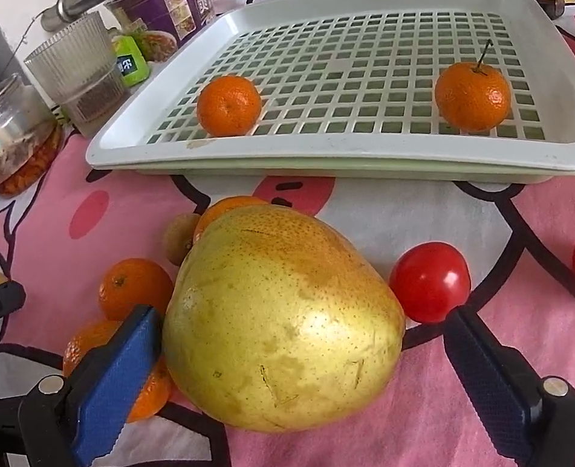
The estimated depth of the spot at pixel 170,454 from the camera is 4.9 inches.
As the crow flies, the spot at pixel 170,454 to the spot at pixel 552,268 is 6.8 inches.
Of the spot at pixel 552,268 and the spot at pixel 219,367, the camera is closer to the spot at pixel 219,367.
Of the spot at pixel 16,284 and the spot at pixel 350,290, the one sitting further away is the spot at pixel 16,284.
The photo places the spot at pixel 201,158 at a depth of 6.9 inches.
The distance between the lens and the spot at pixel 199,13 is 14.1 inches.
